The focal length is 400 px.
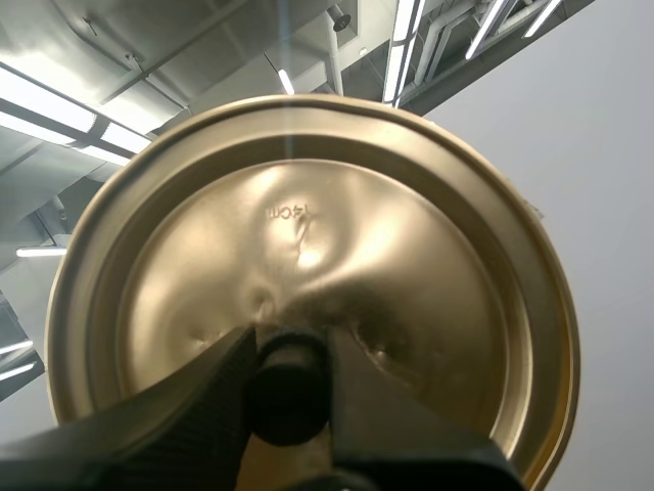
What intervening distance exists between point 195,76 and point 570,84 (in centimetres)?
211.1

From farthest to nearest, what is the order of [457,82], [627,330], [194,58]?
[457,82] → [194,58] → [627,330]

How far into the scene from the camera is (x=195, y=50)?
1.907 metres

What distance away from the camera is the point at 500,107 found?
398mm

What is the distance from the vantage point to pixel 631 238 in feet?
1.215

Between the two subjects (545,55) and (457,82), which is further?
(457,82)

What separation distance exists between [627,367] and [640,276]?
85mm

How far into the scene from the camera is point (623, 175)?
0.374 meters

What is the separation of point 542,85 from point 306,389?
40.7 centimetres

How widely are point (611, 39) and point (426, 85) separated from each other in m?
4.062

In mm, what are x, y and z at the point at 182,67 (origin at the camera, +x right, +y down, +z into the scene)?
(-754, -872, 1998)

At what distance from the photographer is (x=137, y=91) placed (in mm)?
2081

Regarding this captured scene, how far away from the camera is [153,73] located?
196.2cm

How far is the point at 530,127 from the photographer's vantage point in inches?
15.30

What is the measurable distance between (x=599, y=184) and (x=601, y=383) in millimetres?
186

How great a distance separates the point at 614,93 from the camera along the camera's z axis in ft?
1.258

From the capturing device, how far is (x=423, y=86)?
4131 millimetres

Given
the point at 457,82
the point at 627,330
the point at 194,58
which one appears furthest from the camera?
the point at 457,82

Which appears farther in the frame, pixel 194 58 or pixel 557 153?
pixel 194 58

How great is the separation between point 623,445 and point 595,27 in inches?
15.75

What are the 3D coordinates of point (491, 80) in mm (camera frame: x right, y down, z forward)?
(159, -160, 397)

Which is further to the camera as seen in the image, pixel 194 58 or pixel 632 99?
pixel 194 58

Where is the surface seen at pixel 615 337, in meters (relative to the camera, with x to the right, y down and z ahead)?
(0.264, 0.091, 0.368)
